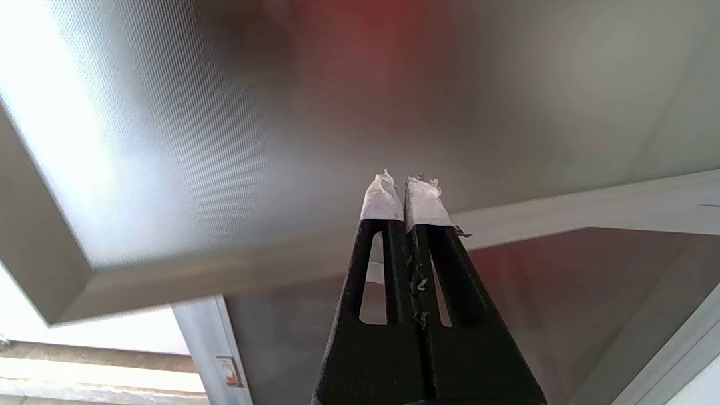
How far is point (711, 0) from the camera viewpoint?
0.29 m

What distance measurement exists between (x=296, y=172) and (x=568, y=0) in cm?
22.9

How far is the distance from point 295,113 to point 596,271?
0.35 m

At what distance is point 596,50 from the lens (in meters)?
0.29

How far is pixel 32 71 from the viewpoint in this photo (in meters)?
0.29

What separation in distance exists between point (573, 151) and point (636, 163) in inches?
2.12

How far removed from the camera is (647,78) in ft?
0.98

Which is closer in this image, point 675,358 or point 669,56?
point 669,56

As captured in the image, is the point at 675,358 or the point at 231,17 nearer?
the point at 231,17

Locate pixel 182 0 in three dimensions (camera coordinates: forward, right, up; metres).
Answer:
(0.293, -0.121, 0.137)

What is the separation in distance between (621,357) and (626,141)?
0.36 meters

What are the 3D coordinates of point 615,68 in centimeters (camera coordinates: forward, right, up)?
(29.6, 17.7, 9.3)

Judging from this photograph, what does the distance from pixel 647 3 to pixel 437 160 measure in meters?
0.17

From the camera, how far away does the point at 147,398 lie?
42.28 inches

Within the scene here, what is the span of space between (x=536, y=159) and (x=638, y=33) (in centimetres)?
10.6

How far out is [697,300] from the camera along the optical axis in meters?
0.47

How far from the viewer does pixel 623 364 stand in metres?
0.56

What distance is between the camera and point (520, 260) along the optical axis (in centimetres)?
44.0

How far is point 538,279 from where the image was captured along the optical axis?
45.7 centimetres

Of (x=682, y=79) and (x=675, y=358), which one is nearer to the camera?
(x=682, y=79)

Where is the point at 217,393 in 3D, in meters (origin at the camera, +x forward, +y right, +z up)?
(0.660, -0.222, -0.296)
